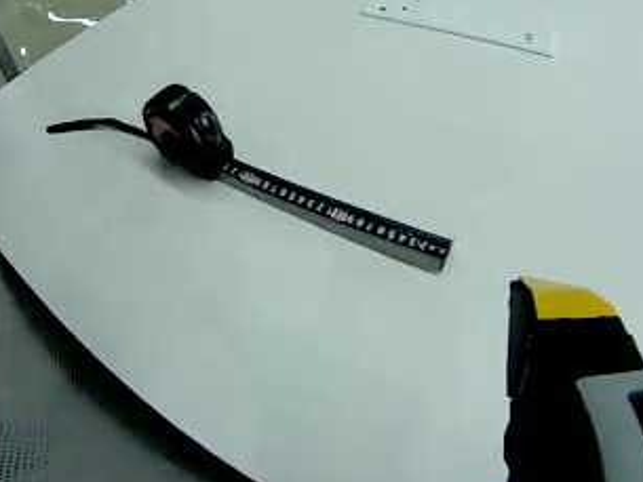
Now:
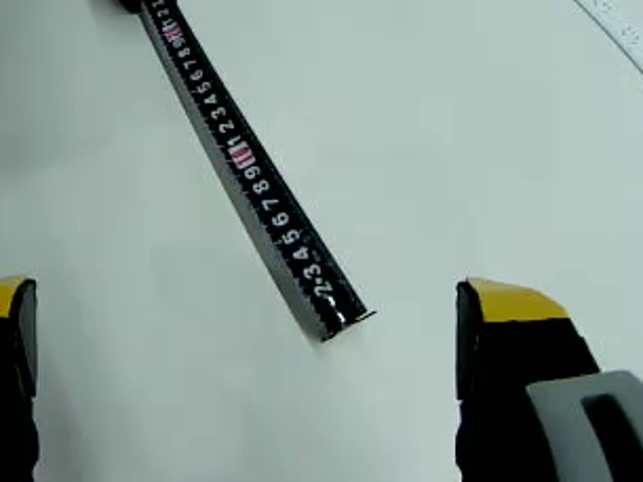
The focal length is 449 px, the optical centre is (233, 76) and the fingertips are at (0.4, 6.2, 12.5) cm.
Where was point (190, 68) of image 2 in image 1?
[279, 191]
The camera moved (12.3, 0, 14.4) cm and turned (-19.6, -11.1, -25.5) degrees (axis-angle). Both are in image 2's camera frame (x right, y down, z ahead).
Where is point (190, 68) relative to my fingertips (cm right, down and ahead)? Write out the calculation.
Match in image 1: (279, 191)
Lens distortion: small
Corrected for the turn = (279, 191) rotated by (19.6, 11.1, 25.5) degrees = (344, 68)
Parallax in x = 344 - 190 = 154 px
Pixels from centre = 344 - 233 = 111 px
Depth = (focal length · move right - pixels from centre · move ahead) / parallax = (449 · 12.3 - 111 · 14.4) / 154 = (5522.7 - 1598.4) / 154 = 3924.3 / 154 = 25.5 cm
Right of the camera = (x - centre x) · depth / focal length = (190 - 233) · 25.5 / 449 = -2.4 cm
Down from the camera = (y - centre y) · depth / focal length = (68 - 76) · 25.5 / 449 = -0.5 cm
Offset = (right, down, depth) - fingertips = (-2.4, -0.5, 25.5) - (0.4, 6.2, 12.5) = (-2.8, -6.7, 13.0) cm
Between the fingers? no
